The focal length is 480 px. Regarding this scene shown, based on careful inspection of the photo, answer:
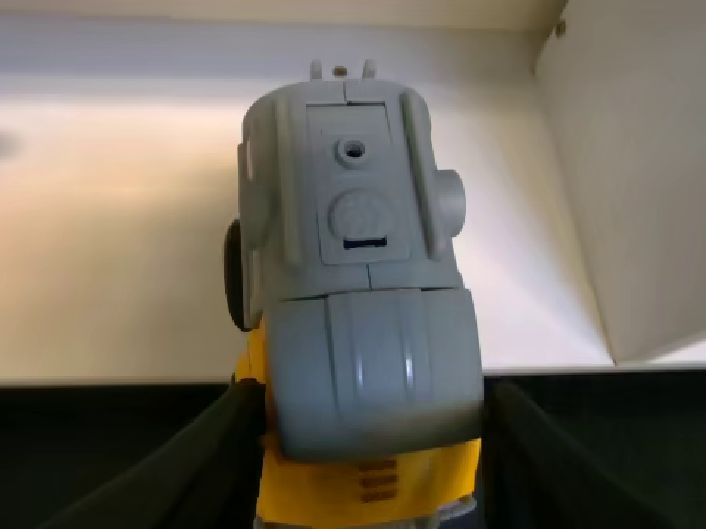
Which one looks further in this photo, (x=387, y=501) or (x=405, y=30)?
(x=405, y=30)

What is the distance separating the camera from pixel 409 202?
9.5 cm

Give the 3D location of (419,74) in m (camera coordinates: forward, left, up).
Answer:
(0.262, -0.037, 0.105)

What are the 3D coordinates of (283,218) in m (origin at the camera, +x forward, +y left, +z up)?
(0.092, 0.013, 0.009)

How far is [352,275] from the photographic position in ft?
0.292

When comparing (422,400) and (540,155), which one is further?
(540,155)

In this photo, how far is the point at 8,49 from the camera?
242mm

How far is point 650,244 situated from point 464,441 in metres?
0.143

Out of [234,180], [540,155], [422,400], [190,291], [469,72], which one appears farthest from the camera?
[469,72]

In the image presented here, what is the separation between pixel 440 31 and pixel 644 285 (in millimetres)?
181

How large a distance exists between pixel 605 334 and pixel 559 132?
4.15 inches

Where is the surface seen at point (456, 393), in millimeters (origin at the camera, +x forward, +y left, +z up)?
(86, -19, -23)

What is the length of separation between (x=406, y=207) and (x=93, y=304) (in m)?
0.151

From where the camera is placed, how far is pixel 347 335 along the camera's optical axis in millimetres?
84

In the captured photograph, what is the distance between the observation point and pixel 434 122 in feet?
0.810

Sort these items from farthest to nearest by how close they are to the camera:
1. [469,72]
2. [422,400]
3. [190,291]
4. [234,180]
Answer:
1. [469,72]
2. [234,180]
3. [190,291]
4. [422,400]

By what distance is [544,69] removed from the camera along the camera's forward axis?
0.850 feet

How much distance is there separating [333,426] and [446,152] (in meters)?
0.186

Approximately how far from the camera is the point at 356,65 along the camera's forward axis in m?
0.261

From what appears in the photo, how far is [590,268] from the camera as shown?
0.711ft

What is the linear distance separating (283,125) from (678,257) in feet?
0.484

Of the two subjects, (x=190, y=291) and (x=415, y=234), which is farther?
(x=190, y=291)

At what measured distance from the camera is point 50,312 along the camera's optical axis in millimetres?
186
